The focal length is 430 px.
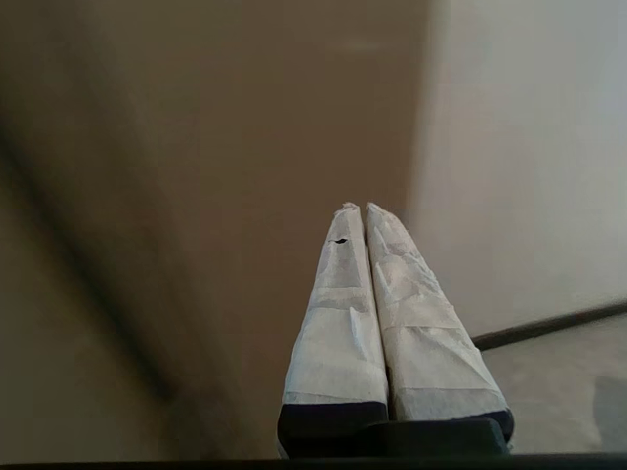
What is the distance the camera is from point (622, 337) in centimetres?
85.6

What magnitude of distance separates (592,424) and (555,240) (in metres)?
0.347

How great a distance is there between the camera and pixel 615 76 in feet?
1.620

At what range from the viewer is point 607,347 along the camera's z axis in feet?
2.758

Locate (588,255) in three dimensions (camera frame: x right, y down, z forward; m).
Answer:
(0.488, 0.036, 0.736)

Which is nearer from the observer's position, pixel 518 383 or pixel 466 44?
pixel 466 44

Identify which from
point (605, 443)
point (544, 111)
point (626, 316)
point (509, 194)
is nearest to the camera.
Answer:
point (544, 111)

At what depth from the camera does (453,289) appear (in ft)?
2.342

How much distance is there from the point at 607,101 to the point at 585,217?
211 millimetres

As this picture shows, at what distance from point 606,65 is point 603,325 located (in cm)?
62.2

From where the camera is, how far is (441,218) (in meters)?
0.589

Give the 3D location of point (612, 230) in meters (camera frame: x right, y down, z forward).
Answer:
(0.506, -0.008, 0.702)

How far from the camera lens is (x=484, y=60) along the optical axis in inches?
17.48

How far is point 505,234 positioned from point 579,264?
0.223 metres

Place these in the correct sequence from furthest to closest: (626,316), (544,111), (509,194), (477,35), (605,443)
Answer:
1. (626,316)
2. (605,443)
3. (509,194)
4. (544,111)
5. (477,35)

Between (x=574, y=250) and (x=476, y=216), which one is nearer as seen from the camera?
(x=476, y=216)

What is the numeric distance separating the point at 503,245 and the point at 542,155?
0.162 m

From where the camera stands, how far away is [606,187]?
2.046ft

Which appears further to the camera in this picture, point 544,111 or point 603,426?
point 603,426

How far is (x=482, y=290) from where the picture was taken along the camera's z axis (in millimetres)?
736

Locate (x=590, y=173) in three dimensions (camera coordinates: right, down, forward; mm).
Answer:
(396, -87, 595)

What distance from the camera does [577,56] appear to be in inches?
18.29
